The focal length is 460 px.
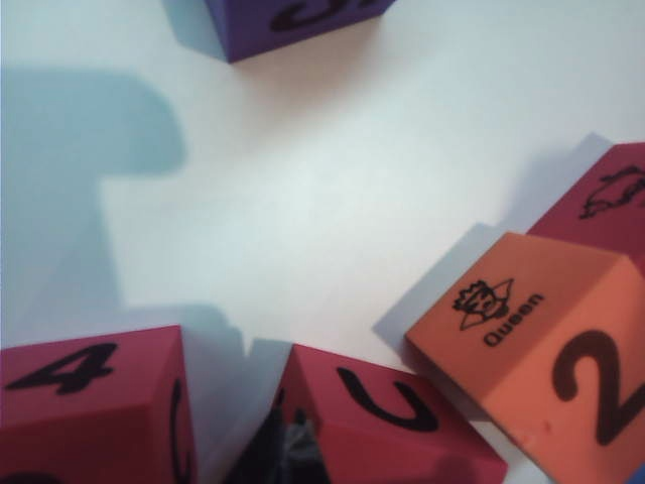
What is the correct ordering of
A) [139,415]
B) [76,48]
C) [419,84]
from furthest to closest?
1. [419,84]
2. [76,48]
3. [139,415]

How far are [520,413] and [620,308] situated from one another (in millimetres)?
36

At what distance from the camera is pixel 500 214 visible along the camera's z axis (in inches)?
6.31

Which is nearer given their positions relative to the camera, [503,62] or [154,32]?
[154,32]

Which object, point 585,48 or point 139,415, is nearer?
point 139,415

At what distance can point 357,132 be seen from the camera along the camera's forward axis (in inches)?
5.73

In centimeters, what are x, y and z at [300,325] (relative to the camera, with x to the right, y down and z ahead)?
(-1.0, 2.7, 15.1)

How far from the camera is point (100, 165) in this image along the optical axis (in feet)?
0.431

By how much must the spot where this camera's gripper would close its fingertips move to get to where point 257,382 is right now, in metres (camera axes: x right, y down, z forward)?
(-0.015, 0.008, 0.056)

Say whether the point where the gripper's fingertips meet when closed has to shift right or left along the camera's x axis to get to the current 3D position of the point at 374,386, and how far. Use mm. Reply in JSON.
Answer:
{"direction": "right", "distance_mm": 22}

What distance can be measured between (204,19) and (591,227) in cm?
13.0

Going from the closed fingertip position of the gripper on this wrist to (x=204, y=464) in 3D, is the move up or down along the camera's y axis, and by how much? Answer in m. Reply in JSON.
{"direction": "down", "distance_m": 0.034}

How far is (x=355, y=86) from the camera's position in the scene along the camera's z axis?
0.470 ft

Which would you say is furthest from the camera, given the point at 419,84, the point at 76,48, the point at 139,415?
the point at 419,84

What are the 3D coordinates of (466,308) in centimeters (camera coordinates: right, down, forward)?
(4.2, 2.0, 14.4)

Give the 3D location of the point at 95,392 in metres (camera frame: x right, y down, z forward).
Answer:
(-0.049, 0.031, 0.095)

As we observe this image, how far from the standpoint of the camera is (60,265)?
0.436ft

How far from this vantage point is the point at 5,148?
126 millimetres

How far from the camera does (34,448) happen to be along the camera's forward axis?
3.29 inches

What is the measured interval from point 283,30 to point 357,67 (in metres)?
0.030

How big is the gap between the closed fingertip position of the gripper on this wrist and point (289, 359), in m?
0.054

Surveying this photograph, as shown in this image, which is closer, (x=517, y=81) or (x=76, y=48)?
(x=76, y=48)

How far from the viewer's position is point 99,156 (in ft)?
0.430

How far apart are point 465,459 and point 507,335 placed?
0.033 metres

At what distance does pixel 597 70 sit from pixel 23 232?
0.626 ft

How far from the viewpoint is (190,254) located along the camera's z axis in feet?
0.460

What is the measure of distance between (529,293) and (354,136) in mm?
70
